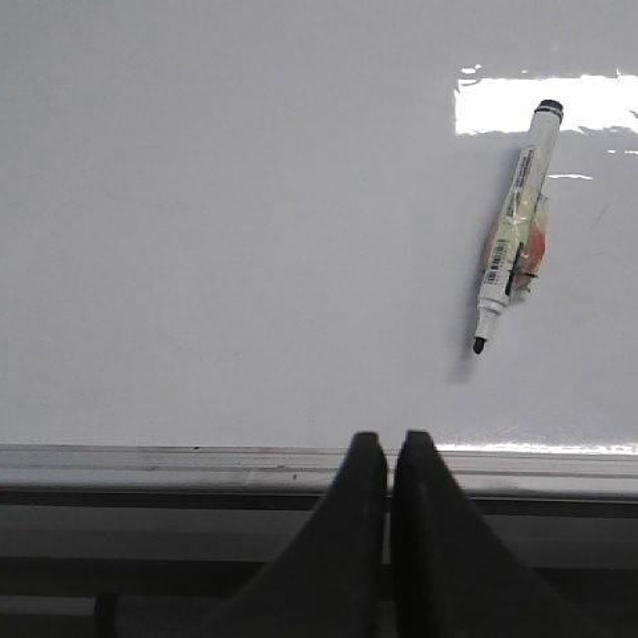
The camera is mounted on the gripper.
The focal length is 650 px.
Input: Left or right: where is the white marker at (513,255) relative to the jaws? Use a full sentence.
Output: For alignment with the white marker at (513,255), the direction of travel is right.
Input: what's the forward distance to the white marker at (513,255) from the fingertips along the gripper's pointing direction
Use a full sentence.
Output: The gripper's remaining advance to be level with the white marker at (513,255) is 20.5 cm.
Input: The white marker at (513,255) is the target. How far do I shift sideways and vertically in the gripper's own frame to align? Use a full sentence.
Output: Aligning the claw with the white marker at (513,255) in the end effector's frame takes 6.2 cm right and 2.2 cm down.
